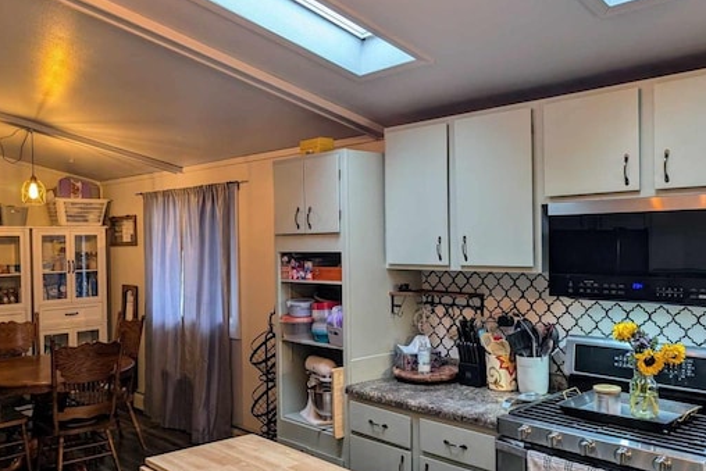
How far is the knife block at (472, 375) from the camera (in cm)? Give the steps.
Endpoints: (458, 375), (486, 375)
True size ≈ 13.7 cm
Size in pixels = 486 − 458 = 28 px
Focal length ≈ 640 px
Depth = focal length × true size ÷ size in pixels = 640 × 13.7 ÷ 28 = 313.1 cm
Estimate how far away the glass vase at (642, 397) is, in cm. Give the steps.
Endpoints: (639, 370), (639, 418)
True size ≈ 17.7 cm
Size in pixels = 418 − 370 = 48 px
Depth = focal length × true size ÷ size in pixels = 640 × 17.7 ÷ 48 = 236.0 cm
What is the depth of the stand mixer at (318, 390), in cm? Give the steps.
Endpoints: (320, 356), (315, 425)
True size ≈ 38.5 cm
Size in pixels = √((320 − 315)² + (425 − 356)²) = 69 px
Depth = focal length × true size ÷ size in pixels = 640 × 38.5 ÷ 69 = 357.1 cm
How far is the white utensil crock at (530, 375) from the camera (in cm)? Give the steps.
Endpoints: (535, 356), (535, 395)
True size ≈ 17.6 cm
Size in pixels = 395 − 356 = 39 px
Depth = focal length × true size ÷ size in pixels = 640 × 17.6 ÷ 39 = 288.8 cm
